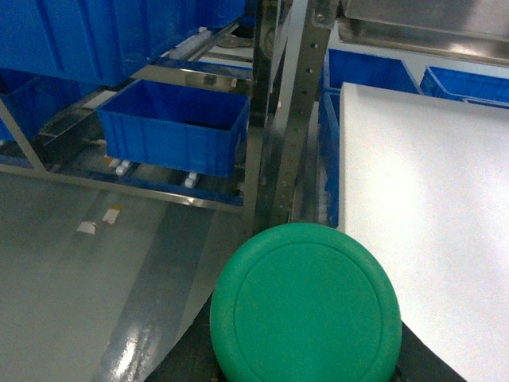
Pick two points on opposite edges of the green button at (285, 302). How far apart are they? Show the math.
Actual size ≈ 3.9 cm
Edge pixels: (211, 302), (398, 302)
Apparent size = 398 − 211 = 187 px
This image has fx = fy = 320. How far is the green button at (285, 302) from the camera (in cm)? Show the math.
Distance from the camera = focal length × actual size ÷ apparent size = 320 × 3.9 ÷ 187 = 6.7 cm
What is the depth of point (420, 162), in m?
0.447
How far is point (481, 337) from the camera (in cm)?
28.9
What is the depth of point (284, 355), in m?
0.061
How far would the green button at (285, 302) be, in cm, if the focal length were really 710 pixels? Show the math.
Distance from the camera = focal length × actual size ÷ apparent size = 710 × 3.9 ÷ 187 = 14.8 cm
